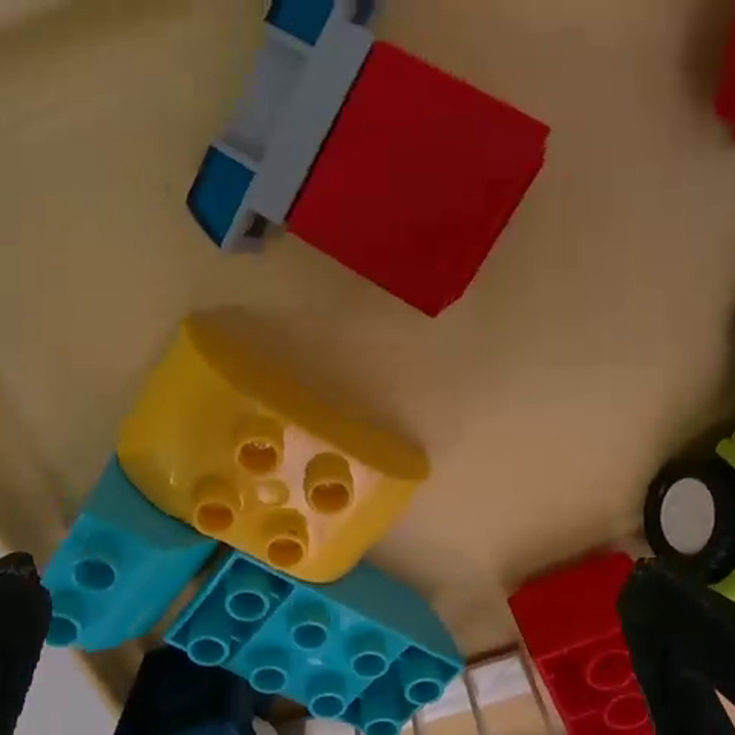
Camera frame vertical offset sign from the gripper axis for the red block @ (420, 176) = up
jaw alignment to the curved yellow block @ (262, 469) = left 1.4 cm; up 0.3 cm
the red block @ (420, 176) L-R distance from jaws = right 1.4 cm
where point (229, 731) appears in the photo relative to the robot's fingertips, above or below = below
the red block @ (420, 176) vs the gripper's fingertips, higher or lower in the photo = higher
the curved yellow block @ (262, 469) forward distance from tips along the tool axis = 2.8 cm
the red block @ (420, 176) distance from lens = 9.4 cm
